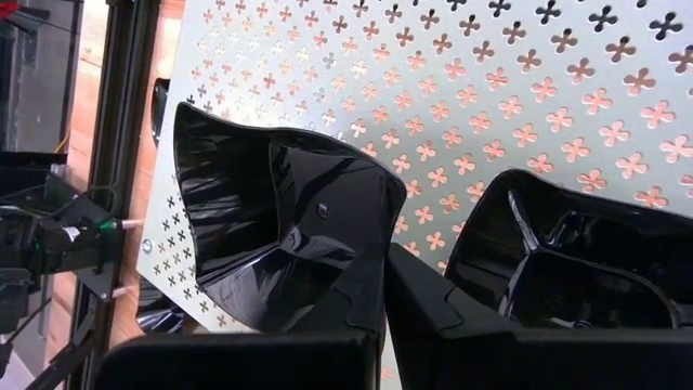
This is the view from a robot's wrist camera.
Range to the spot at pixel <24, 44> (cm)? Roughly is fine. approximately 257 cm
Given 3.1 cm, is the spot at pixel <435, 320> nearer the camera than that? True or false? false
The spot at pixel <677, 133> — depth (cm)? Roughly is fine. approximately 10 cm
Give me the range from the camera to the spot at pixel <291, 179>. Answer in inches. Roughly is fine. approximately 6 in
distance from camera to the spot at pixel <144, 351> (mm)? approximately 35 mm
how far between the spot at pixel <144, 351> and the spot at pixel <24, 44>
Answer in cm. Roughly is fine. approximately 366 cm
